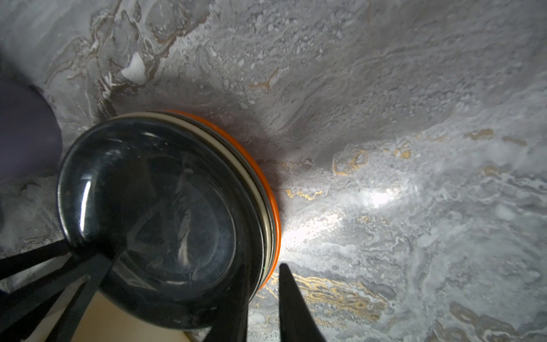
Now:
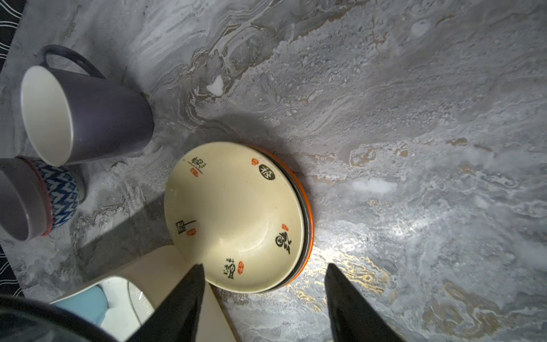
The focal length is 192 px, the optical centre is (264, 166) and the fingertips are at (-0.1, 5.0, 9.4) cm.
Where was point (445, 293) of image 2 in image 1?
[451, 317]
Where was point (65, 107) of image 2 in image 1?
out of view
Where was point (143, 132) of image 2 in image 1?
[48, 144]
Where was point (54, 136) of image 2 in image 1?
out of view
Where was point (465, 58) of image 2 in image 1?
[501, 5]
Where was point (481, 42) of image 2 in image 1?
out of view
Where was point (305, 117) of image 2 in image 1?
[268, 110]
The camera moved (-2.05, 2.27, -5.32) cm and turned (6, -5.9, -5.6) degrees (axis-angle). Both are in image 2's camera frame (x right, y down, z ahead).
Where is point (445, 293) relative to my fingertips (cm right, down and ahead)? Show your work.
In image 1: (451, 317)
Lens distortion: small
Corrected for the turn = (451, 317) rotated by (-6, 5.9, 5.6) degrees = (497, 399)
Shift in y = 399 - 293 = 106 px
Pixels from centre = 399 - 166 = 233 px
Depth = (focal length · move down - pixels from centre · move ahead) / shift = (192 · 2.27 - 233 · (-5.32)) / 106 = (435.84 - (-1239.56)) / 106 = 1675.4 / 106 = 15.8 cm
Right of the camera ≈ 15.0 cm
Down from the camera ≈ 9.9 cm
Offset = (right, down, depth) - fingertips = (15.0, 9.9, 15.8) - (-0.1, 5.0, 9.4) = (15.1, 4.9, 6.4) cm
Would closing now pinch that exact spot? no
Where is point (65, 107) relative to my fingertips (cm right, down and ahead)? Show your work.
In image 1: out of view, so can't triangulate
Depth by eye ≈ 16.5 cm
Right of the camera ≈ -17.1 cm
Down from the camera ≈ -4.7 cm
Offset = (right, down, depth) - fingertips = (-17.1, -4.7, 16.5) - (-0.1, 5.0, 9.4) = (-17.0, -9.7, 7.1) cm
Would closing now pinch that exact spot? no
